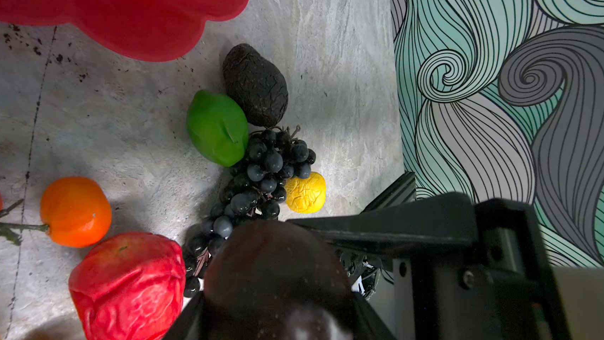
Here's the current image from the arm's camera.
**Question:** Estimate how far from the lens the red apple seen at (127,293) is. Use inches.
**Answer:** 5.6in

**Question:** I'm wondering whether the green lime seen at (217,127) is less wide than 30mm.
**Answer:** No

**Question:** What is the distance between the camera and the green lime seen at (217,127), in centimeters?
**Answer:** 20.1cm

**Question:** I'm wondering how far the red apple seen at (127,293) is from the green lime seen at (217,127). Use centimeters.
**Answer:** 12.3cm

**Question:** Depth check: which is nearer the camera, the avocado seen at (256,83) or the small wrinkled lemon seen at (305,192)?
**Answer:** The avocado

